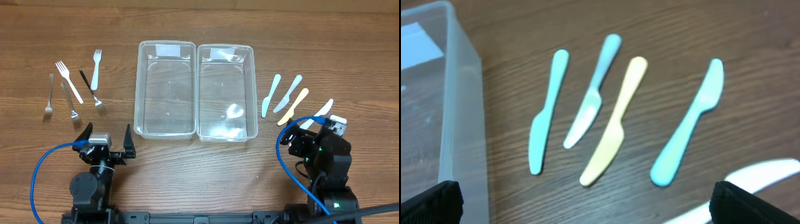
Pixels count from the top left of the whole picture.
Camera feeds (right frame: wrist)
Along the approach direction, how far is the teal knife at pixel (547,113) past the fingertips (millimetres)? 219 mm
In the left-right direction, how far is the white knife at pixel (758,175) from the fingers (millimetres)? right: 167 mm
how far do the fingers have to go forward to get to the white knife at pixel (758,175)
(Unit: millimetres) 126 mm
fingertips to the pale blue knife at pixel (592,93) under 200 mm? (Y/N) N
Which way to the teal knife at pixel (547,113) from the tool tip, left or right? left
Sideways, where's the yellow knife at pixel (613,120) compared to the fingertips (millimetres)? right: 36 mm
